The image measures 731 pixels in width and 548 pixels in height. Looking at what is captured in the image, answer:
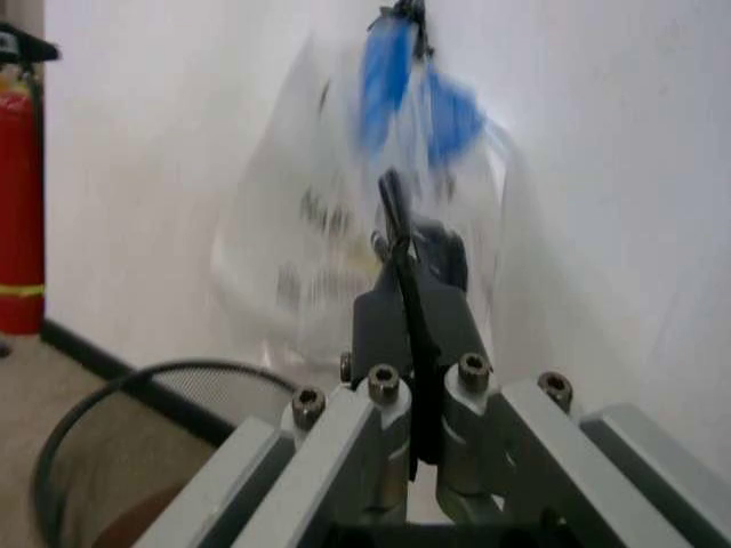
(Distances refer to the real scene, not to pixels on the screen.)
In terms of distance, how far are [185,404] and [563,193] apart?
2.395ft

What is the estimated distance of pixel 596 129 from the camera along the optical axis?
459 mm

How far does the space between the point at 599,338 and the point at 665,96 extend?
0.760 ft

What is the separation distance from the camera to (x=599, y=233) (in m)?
0.471

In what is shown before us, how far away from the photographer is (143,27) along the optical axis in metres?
0.688

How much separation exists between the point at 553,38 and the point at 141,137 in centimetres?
72.0

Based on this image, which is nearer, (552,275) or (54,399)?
(552,275)

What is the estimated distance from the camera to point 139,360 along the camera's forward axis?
783 mm

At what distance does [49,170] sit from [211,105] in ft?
1.536

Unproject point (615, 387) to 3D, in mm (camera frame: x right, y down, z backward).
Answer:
(334, 109, -483)

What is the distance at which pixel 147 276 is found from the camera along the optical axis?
29.49 inches

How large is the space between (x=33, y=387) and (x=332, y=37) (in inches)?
31.36

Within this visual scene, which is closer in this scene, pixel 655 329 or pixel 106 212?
pixel 655 329

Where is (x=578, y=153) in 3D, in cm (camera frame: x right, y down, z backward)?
(27.7, -11.8, -46.9)

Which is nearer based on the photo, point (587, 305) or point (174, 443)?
point (587, 305)

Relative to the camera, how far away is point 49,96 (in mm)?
795

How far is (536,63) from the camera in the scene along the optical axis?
1.556 feet

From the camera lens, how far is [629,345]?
1.550ft

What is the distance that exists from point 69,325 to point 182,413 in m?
0.356

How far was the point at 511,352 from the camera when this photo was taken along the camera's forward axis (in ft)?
1.711

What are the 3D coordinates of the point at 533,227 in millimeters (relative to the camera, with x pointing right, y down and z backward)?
(232, -50, -495)
